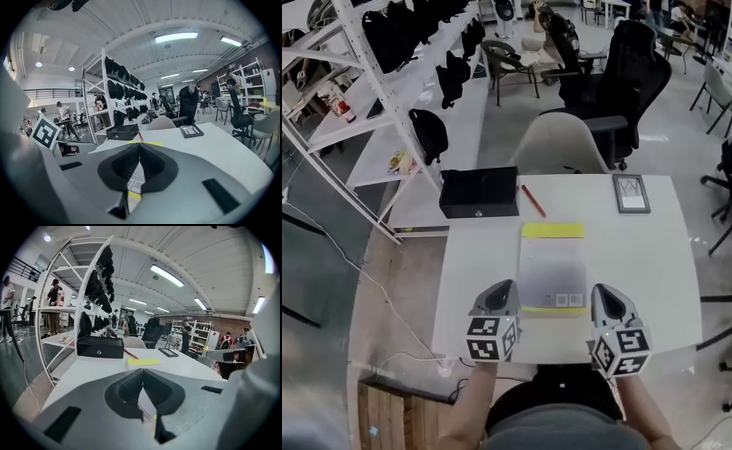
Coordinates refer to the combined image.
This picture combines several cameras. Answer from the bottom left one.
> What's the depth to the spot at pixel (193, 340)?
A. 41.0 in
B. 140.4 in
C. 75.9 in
B
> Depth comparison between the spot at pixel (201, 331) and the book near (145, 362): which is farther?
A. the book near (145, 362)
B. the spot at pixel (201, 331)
B
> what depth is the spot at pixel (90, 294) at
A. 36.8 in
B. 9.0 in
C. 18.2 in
C
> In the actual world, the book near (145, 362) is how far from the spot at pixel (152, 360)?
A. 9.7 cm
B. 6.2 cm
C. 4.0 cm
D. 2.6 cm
B
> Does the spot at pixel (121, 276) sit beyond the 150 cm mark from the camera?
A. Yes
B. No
A
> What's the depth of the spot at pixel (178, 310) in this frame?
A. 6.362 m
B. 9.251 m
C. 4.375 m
C
